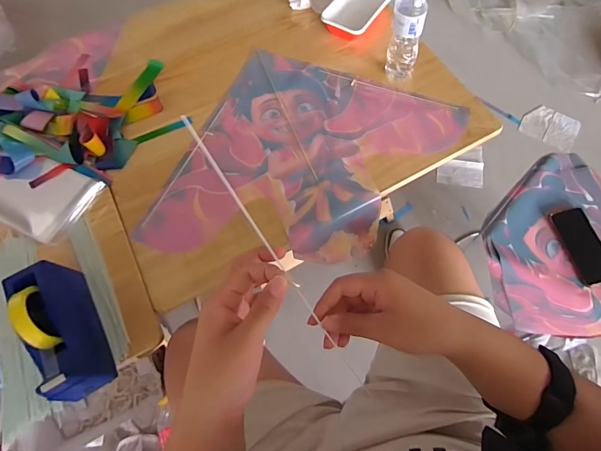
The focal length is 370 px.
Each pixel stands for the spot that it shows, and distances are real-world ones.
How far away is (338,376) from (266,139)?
817mm

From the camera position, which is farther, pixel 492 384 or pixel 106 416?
pixel 106 416

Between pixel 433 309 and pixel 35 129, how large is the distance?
93.3cm

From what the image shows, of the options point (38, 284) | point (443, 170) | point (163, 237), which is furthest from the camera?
point (443, 170)

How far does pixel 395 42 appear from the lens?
0.772m

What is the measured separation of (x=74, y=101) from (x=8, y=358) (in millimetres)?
554

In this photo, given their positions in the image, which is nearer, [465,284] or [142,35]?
[465,284]

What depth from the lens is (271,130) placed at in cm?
81.3

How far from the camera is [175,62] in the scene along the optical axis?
0.922m

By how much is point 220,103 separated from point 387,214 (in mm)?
679

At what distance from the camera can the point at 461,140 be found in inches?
30.31

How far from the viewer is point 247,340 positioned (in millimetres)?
327

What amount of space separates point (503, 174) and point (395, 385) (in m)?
1.150

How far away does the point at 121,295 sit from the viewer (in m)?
0.727

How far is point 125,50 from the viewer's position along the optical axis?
3.153 feet

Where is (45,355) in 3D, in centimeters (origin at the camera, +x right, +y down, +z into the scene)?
(-38.2, 19.6, 60.9)

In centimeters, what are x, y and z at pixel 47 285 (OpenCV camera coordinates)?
(-41.2, 9.7, 65.7)

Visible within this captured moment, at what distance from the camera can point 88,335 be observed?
2.184 ft

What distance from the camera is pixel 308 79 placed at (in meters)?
0.862

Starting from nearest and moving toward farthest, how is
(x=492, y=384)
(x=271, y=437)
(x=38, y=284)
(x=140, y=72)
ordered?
(x=492, y=384), (x=271, y=437), (x=38, y=284), (x=140, y=72)

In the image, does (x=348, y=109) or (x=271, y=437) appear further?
(x=348, y=109)

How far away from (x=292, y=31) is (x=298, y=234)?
546 mm

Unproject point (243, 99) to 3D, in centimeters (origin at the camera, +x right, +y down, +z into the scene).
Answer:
(-12.7, -29.1, 85.0)
